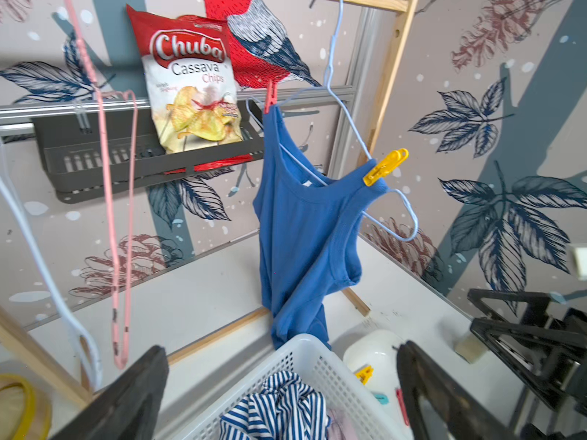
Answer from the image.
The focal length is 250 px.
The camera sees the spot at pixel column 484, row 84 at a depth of 58.5 centimeters.
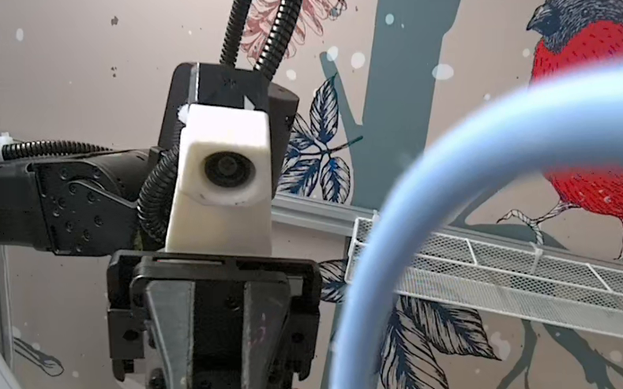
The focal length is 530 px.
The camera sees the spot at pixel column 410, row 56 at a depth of 67.1 centimeters.
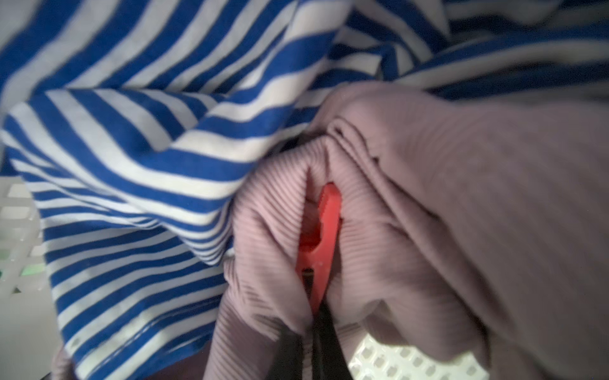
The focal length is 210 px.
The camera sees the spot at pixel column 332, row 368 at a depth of 6.1 centimeters.
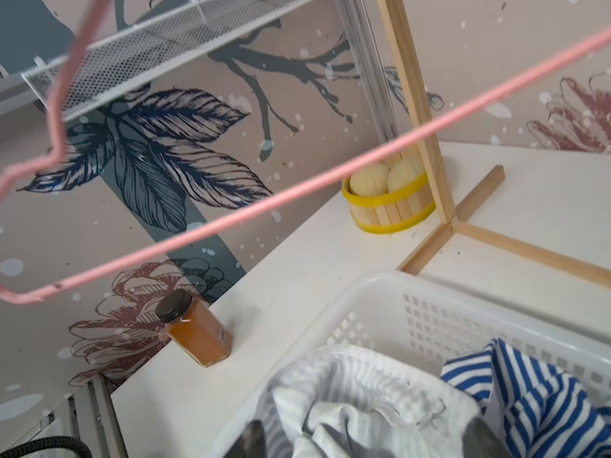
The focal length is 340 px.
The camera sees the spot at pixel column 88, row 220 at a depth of 57.2 centimeters.
